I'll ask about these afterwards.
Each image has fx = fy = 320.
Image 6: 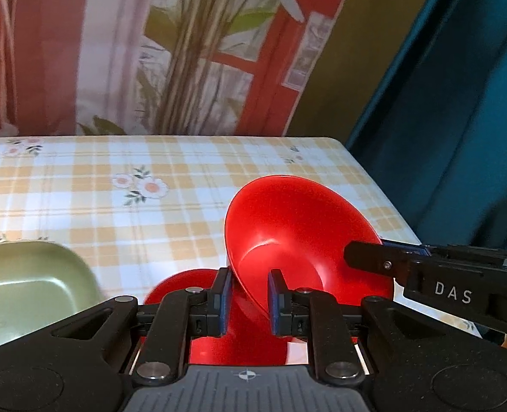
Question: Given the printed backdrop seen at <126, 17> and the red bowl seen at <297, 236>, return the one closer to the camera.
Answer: red bowl

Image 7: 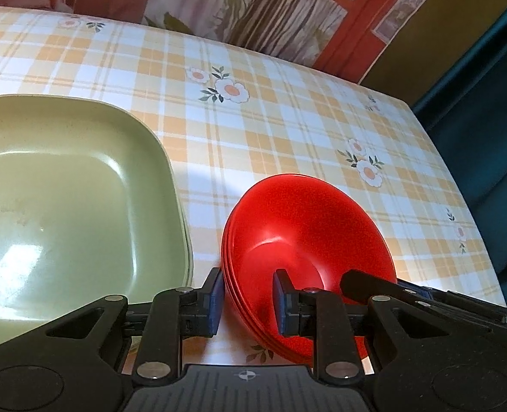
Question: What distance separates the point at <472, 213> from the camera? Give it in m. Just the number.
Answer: 0.456

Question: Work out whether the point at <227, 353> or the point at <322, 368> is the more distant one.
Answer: point at <227, 353>

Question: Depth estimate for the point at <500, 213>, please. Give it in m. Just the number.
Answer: 0.398

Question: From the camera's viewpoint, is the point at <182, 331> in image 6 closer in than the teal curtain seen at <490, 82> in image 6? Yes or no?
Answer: yes

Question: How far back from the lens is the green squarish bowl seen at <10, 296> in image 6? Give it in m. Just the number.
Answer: 0.207

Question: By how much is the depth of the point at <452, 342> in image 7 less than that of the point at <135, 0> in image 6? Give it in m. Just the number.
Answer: 0.298

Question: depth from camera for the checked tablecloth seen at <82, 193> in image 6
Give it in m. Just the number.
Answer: 0.343

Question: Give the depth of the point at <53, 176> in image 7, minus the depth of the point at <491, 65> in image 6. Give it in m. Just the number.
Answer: -0.166

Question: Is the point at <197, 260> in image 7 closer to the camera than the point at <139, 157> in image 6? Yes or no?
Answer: yes

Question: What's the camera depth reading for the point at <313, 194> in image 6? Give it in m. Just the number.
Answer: 0.220

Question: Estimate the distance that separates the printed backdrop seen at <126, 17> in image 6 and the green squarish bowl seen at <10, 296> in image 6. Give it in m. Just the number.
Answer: 0.390

